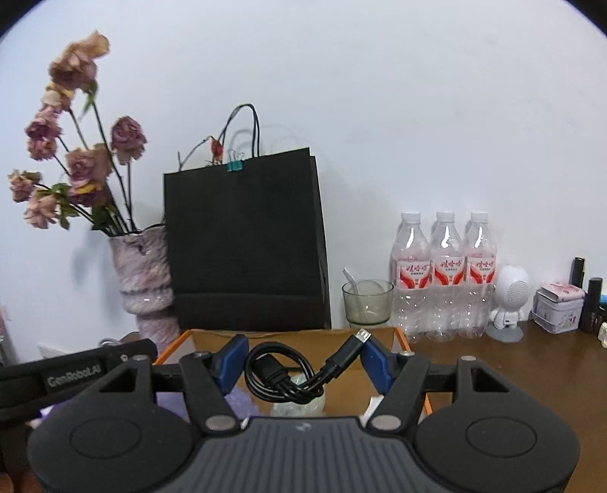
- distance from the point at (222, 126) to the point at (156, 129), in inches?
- 6.3 inches.
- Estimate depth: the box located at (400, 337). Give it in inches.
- 14.0 inches.
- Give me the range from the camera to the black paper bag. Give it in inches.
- 15.9 inches.
